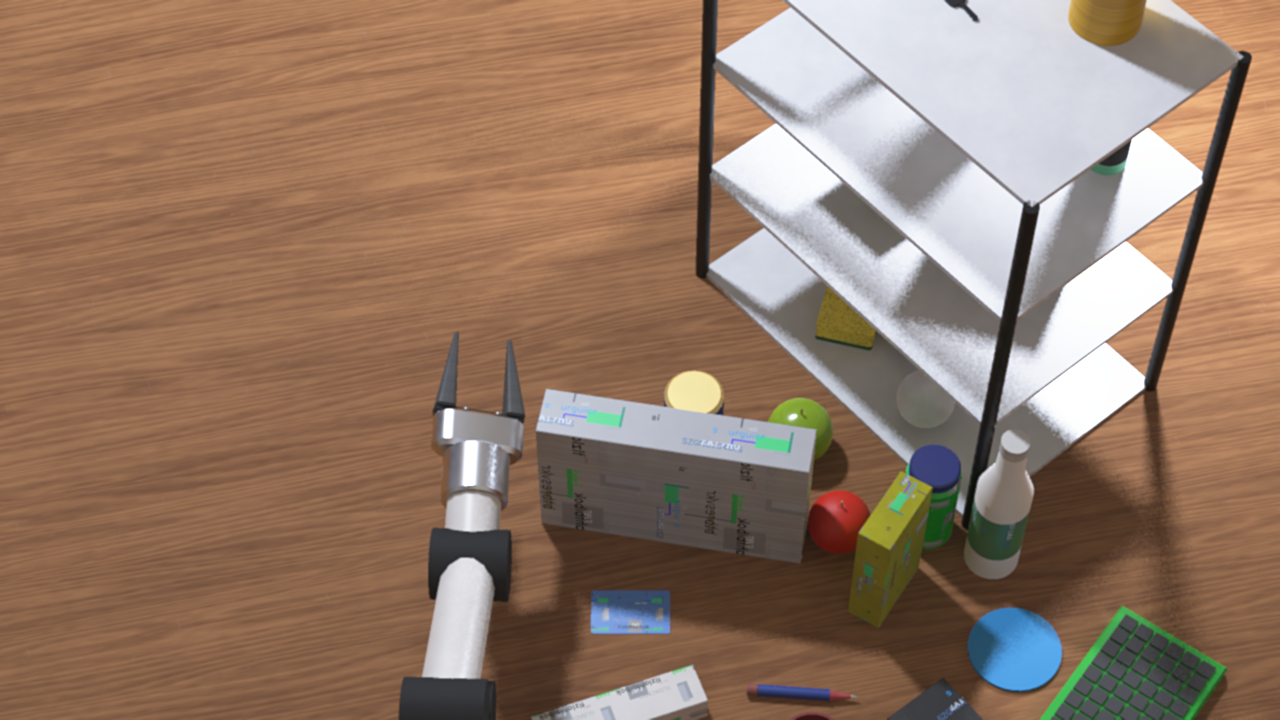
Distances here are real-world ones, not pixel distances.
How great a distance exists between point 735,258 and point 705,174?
19.5 cm

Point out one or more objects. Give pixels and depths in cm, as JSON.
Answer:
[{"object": "ball", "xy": [923, 401], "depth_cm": 286.2}, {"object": "card", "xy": [630, 612], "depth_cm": 278.1}]

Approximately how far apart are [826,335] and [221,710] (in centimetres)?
81.7

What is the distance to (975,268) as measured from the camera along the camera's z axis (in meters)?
2.575

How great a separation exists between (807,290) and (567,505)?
430mm

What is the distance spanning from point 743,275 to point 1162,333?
0.502 m

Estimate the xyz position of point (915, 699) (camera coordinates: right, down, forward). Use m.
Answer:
(0.291, 0.358, 2.689)

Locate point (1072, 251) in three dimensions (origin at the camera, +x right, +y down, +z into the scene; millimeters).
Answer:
(439, -110, 2587)

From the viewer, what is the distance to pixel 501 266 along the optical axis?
3.055 metres

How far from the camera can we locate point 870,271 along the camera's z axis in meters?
2.807

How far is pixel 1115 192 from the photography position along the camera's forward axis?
2631 mm

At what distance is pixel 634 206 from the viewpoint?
310.7 centimetres

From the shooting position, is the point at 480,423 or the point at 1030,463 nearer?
the point at 480,423

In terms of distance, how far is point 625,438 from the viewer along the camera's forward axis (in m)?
2.688

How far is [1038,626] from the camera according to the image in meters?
2.766

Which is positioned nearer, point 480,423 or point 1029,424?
point 480,423

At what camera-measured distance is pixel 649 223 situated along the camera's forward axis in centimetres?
309.2

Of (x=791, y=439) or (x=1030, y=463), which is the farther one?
(x=1030, y=463)
